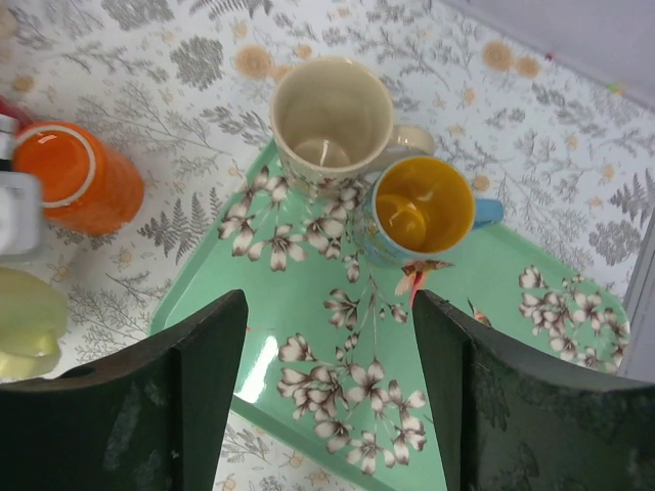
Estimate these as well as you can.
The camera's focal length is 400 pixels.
**To place the cream mug at (335,132) at the green tray at (331,383), would a person move it down or up in the picture?**
Down

**Compared to the green tray at (331,383), which way vertically is the orange-lined mug at (92,184) in the image, down or up?**
Up

**Quick check: is the orange-lined mug at (92,184) too wide for fingers that open to 0.1m?**
Nope

**For a robot that picked up the cream mug at (335,132), which way would it carry it to reach the orange-lined mug at (92,184), left or right in the frame?**
Left

**left or right: which way does the orange-lined mug at (92,184) go to reach the green tray at (331,383)?**
Right

